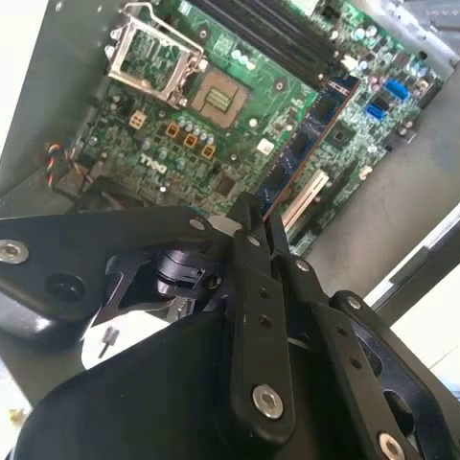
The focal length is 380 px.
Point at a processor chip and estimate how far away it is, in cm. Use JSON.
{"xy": [220, 98], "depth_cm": 32.8}
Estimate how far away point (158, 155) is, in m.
0.347
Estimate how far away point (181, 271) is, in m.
0.110
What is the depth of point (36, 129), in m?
0.240
